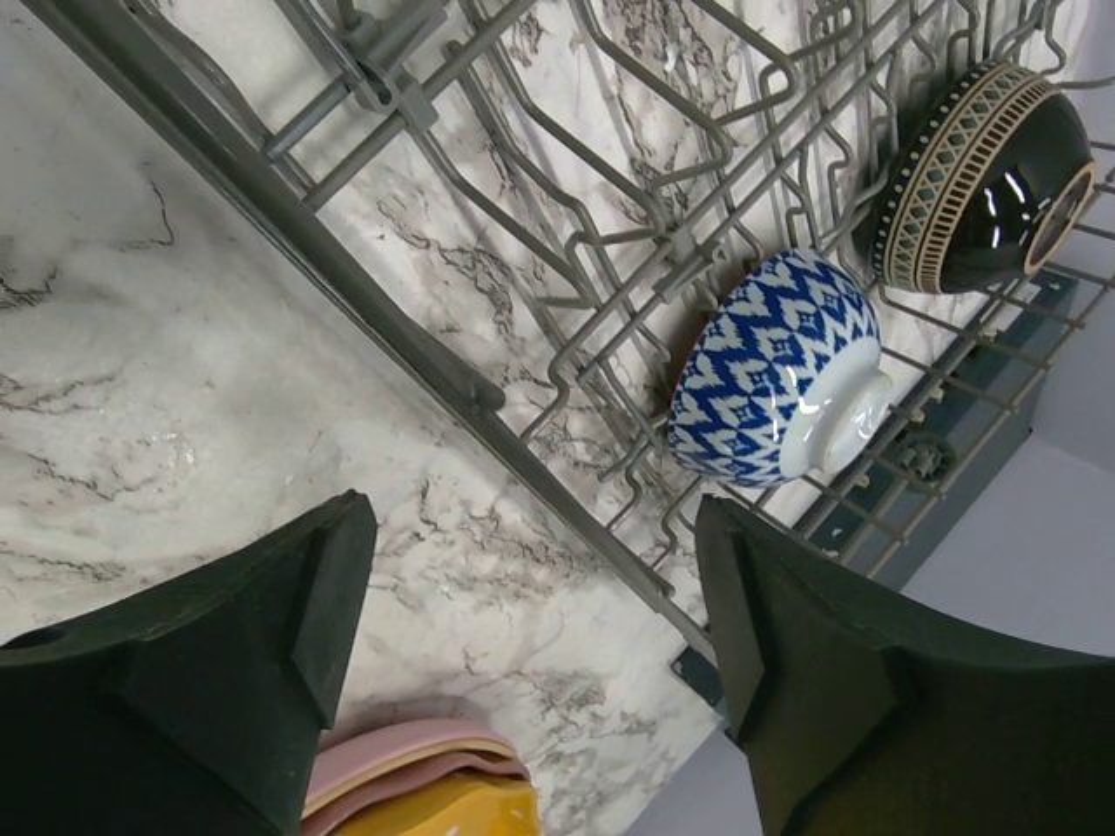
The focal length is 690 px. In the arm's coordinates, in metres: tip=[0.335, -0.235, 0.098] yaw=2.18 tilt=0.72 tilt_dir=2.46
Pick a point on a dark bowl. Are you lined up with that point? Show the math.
Dark bowl: at (993, 182)
Going straight down, the gripper lands at: (355, 350)
Error right in the image ≈ 0.268 m
Error up in the image ≈ 0.006 m
Image right, in the arm's axes = (cos(yaw), sin(yaw)) = (cos(2.18), sin(2.18)) = (-0.572, 0.820)
Image up, in the arm's axes = (-sin(yaw), cos(yaw)) = (-0.820, -0.572)
Move = error right × image right + error up × image up = 0.268 × (-0.572, 0.820) + 0.006 × (-0.820, -0.572) = (-0.158, 0.216) m
Goal = tip + move = (0.335, -0.235) + (-0.158, 0.216) = (0.177, -0.019) m
Distance to move = √((-0.158)² + 0.216²) = 0.268 m
Lined up (within 0.02 m)? 0.268 ≥ 0.02, so no
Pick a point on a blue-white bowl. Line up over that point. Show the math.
Blue-white bowl: at (784, 391)
Going straight down, the gripper lands at: (355, 350)
Error right in the image ≈ 0.143 m
Error up in the image ≈ -0.050 m
Image right, in the arm's axes = (cos(yaw), sin(yaw)) = (cos(2.18), sin(2.18)) = (-0.572, 0.820)
Image up, in the arm's axes = (-sin(yaw), cos(yaw)) = (-0.820, -0.572)
Move = error right × image right + error up × image up = 0.143 × (-0.572, 0.820) + (-0.050) × (-0.820, -0.572) = (-0.041, 0.146) m
Goal = tip + move = (0.335, -0.235) + (-0.041, 0.146) = (0.294, -0.089) m
Distance to move = √((-0.041)² + 0.146²) = 0.152 m
Lined up to begin with (within 0.02 m)? 0.152 ≥ 0.02, so no
